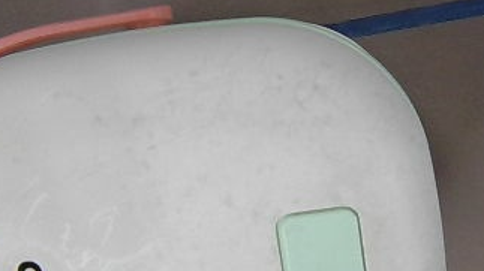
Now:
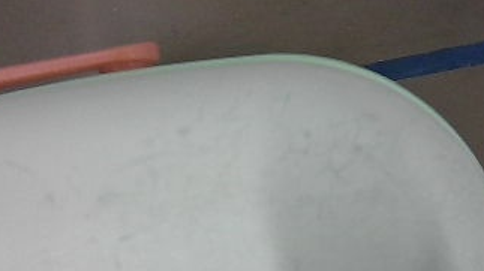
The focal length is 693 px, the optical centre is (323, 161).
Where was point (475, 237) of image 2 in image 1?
[399, 152]
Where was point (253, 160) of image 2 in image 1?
[243, 95]
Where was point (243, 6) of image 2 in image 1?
out of view
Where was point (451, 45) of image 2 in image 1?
[413, 6]
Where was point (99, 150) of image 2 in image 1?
[133, 85]
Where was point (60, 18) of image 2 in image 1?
out of view
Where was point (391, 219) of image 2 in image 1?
[339, 137]
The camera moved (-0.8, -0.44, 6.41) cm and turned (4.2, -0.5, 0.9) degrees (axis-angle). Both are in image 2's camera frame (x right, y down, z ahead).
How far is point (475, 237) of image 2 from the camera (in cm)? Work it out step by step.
Match in image 1: (399, 152)
Lens distortion: small
With the camera's turn undone = (399, 152) rotated by (-4.2, 0.5, -0.9) degrees = (406, 202)
Disparity in x = 406 - 475 = -69 px
Pixels from centre = 406 - 323 = 83 px
Depth = (focal length * move right - pixels from centre * move ahead) / disparity = (693 * (-0.8) - 83 * 6.41) / (-69) = (-554.4 - 532.03) / (-69) = -1086.43 / (-69) = 15.7 cm
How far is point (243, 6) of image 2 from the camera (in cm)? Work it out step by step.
Match in image 1: out of view, so can't triangulate
Estimated depth: about 32.3 cm
